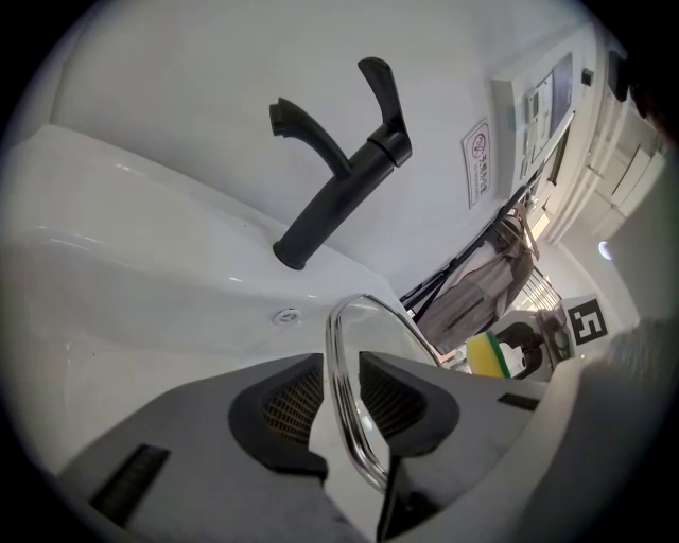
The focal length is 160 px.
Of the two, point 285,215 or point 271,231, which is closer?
point 271,231

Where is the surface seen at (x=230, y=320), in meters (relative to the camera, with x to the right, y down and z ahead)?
(-0.106, 0.047, 0.134)

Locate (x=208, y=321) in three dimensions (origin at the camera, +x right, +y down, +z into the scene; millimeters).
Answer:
(-122, 46, 120)

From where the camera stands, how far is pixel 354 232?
0.313m

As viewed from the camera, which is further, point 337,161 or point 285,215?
point 285,215

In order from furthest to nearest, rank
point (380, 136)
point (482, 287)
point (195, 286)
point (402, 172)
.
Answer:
point (482, 287) > point (402, 172) > point (380, 136) > point (195, 286)

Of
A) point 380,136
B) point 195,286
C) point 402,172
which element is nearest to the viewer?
point 195,286

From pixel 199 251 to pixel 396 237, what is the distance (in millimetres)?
372

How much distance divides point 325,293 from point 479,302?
0.823 m

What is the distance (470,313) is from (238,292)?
909mm

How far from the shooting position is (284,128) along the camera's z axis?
0.089 m

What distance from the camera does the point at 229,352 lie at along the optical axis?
0.160 meters

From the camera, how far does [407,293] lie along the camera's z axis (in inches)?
23.98

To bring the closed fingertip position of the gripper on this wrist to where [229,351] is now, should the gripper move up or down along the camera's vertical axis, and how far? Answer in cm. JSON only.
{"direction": "down", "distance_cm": 4.2}

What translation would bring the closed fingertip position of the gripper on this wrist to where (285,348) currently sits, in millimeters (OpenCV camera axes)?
(-86, 57, 103)

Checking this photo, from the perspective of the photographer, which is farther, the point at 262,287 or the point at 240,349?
the point at 240,349

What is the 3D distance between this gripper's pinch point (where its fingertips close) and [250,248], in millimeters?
134

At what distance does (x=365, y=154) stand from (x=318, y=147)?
48 mm

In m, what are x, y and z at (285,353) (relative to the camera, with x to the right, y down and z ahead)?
(-0.082, 0.124, 0.222)

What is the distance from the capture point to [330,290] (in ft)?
0.705

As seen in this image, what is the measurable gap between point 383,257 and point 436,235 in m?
0.196

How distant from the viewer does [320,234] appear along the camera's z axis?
16.7 cm

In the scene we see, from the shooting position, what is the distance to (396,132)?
0.382ft

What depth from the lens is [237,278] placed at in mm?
123

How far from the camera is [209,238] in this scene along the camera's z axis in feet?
0.389

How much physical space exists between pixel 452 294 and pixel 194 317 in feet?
2.989

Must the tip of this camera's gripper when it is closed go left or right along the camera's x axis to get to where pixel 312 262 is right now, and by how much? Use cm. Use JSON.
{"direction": "left", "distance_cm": 4.6}
